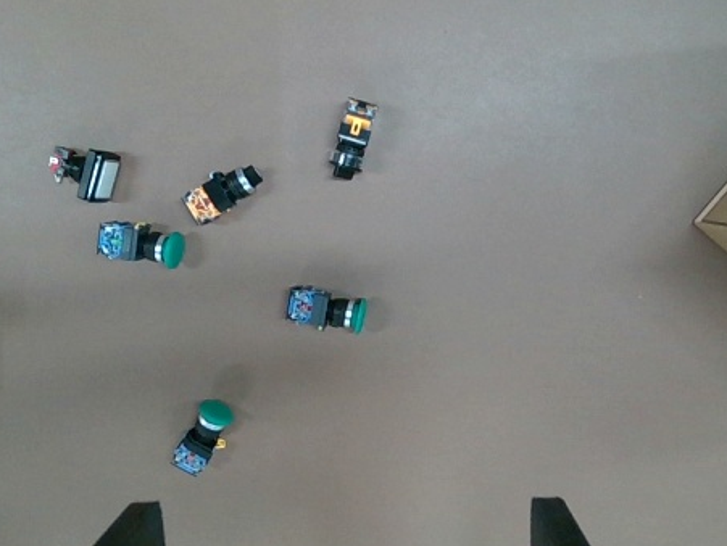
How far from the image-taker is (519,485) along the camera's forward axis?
68.5cm

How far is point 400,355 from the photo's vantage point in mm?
666

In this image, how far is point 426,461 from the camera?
0.686 meters

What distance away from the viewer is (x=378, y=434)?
0.683 meters

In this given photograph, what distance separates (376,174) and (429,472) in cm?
33.2

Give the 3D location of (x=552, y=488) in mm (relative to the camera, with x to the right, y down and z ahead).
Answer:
(211, 242, 685)

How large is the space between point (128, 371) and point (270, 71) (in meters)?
0.351

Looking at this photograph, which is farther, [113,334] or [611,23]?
[113,334]

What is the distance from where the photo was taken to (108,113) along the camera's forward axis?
637 millimetres

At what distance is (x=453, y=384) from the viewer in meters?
0.669

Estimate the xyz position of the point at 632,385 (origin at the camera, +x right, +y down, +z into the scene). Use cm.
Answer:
(29.2, 12.2, 66.1)

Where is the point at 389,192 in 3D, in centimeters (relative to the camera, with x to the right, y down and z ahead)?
(2.7, -8.2, 63.8)

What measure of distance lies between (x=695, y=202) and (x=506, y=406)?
0.950 ft

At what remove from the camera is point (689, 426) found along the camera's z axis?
2.183 feet

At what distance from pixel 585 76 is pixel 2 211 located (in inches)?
24.04

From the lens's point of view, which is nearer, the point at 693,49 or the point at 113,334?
the point at 693,49

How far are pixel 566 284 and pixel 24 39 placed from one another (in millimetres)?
599

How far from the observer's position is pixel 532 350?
65.9 centimetres

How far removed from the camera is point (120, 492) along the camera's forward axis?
27.86 inches
